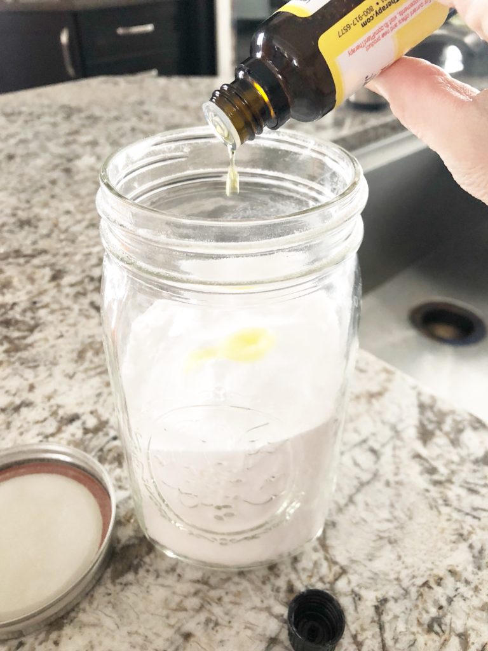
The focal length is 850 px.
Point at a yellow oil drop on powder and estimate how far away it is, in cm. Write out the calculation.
Location: (236, 348)
Edges: (187, 361), (275, 337)
Span in the image = sqrt((275 - 187)^2 + (361 - 337)^2) = 91 px
Physical span: about 2.9 cm
Distance = focal length * physical span / span in the image = 850 * 2.9 / 91 = 27.1 cm
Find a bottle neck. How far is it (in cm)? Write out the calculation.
Location: (247, 105)
Edges: (216, 134), (276, 77)
Span in the image = sqrt((276 - 216)^2 + (134 - 77)^2) = 83 px
Physical span: about 2.5 cm
Distance = focal length * physical span / span in the image = 850 * 2.5 / 83 = 25.6 cm
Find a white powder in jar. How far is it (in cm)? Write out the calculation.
Location: (235, 425)
Edges: (221, 564), (244, 308)
Span in the image = sqrt((244 - 221)^2 + (564 - 308)^2) = 257 px
Physical span: about 8.4 cm
Distance = focal length * physical span / span in the image = 850 * 8.4 / 257 = 27.8 cm
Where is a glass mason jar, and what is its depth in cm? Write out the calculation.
Location: (230, 336)
Edges: (204, 128), (230, 564)
Span in the image = sqrt((230 - 204)^2 + (564 - 128)^2) = 437 px
Physical span: about 14.2 cm
Distance = focal length * physical span / span in the image = 850 * 14.2 / 437 = 27.6 cm
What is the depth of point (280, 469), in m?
0.28
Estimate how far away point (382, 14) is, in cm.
24.9
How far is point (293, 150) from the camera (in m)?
0.31
